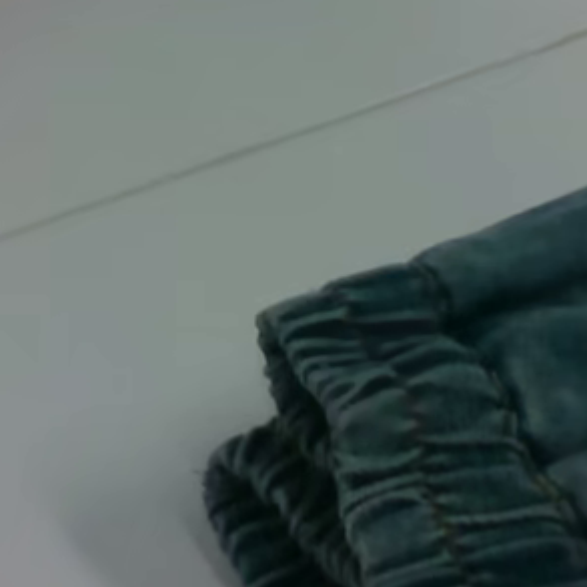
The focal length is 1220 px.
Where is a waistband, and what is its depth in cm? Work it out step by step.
Position in the image: (419, 545)
Edge pixels: (360, 582), (564, 500)
Size in the image = √((564 - 360)² + (582 - 500)²) = 220 px
Physical size ≈ 4.4 cm
Depth = focal length × physical size / size in the image = 1220 × 4.4 / 220 = 24.4 cm
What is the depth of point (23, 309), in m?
0.35
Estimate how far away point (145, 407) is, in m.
0.31
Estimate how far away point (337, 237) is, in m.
0.37
